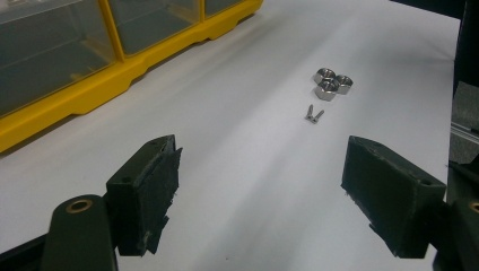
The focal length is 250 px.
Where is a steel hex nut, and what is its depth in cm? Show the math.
Location: (327, 88)
Edge pixels: (321, 99), (329, 82)
Apparent size = sqrt((329 - 321)^2 + (99 - 82)^2) = 19 px
True size: about 2.2 cm
Distance = focal length * true size / apparent size = 250 * 2.2 / 19 = 28.9 cm
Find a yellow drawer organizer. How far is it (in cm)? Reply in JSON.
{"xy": [80, 45], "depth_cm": 21.1}
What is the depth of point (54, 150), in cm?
20.8
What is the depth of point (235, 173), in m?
0.208
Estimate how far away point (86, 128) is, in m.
0.226
